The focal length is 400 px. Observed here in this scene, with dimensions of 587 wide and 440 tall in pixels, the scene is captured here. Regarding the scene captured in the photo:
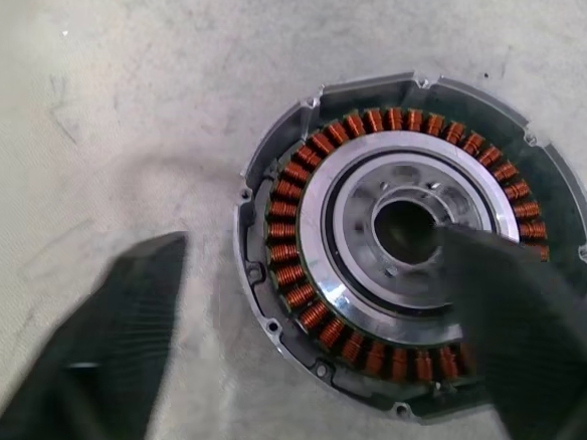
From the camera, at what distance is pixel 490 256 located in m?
0.082

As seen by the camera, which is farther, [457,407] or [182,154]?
[182,154]

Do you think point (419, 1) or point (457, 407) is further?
point (419, 1)

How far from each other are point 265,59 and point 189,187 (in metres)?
0.058

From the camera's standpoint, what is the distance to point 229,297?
4.75 inches

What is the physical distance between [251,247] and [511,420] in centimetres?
7.2

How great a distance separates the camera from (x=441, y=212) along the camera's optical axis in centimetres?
11.3

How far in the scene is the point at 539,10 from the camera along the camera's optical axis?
0.166m

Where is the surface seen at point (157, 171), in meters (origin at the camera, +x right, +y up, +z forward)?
(-0.046, 0.016, 0.131)

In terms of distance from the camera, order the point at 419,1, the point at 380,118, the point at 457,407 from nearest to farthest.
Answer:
the point at 457,407
the point at 380,118
the point at 419,1

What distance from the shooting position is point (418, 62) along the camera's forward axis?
0.505ft

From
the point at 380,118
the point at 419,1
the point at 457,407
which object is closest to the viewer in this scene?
the point at 457,407

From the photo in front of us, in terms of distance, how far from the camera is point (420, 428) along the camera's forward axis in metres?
0.113

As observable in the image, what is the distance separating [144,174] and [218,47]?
0.188ft

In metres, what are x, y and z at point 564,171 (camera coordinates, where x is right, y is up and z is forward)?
(0.074, 0.013, 0.110)

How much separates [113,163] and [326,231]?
7.6 centimetres

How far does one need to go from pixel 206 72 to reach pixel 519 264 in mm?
119

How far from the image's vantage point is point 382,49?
15.4 cm

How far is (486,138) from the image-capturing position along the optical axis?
0.123 m

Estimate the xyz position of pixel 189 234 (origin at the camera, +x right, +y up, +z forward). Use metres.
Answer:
(-0.033, -0.005, 0.126)

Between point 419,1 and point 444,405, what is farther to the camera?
point 419,1

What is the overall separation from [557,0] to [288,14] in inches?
4.51

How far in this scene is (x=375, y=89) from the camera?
0.119 m
